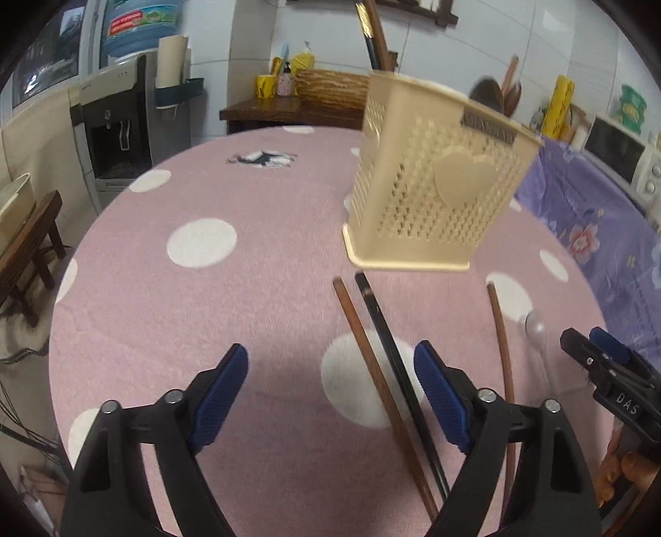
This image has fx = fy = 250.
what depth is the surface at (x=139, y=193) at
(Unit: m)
0.259m

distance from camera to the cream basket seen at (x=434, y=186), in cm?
16.1cm

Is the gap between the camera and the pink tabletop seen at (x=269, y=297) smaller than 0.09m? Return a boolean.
False

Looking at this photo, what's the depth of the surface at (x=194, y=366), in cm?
13.7cm

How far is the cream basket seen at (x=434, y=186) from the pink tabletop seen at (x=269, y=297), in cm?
14.5cm

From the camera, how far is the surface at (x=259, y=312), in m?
0.174m

